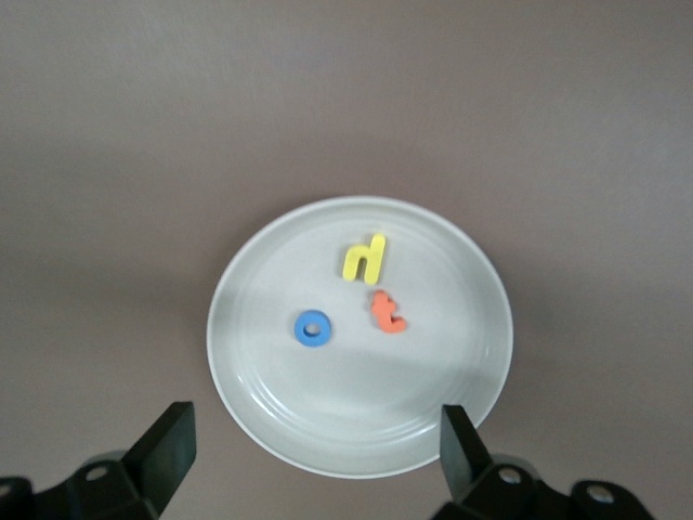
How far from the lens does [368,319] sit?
29.0 centimetres

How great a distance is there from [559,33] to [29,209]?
0.359 meters

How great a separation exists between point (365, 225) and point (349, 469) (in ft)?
0.582

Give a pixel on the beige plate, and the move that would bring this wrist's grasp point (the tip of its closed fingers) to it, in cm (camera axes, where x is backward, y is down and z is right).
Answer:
(357, 406), offset (-14.3, 4.7, 1.7)

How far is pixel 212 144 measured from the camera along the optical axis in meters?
0.268

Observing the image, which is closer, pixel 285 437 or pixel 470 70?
pixel 470 70

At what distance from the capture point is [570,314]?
0.293 m

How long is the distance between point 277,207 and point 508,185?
0.498 feet

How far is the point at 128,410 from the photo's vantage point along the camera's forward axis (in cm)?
31.5

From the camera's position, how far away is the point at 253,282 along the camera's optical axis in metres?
0.276

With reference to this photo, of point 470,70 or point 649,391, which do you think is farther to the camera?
point 649,391

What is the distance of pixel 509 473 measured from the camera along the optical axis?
0.340 feet

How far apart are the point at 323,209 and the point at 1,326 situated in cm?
25.2

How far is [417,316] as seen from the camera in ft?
0.947

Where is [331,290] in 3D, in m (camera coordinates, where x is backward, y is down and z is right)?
(-0.286, 0.020, -0.012)

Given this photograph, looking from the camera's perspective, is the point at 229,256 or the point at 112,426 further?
the point at 112,426

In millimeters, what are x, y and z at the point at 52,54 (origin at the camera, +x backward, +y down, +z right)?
(-257, -128, -183)

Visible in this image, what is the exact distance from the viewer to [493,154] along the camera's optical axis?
26.8 cm
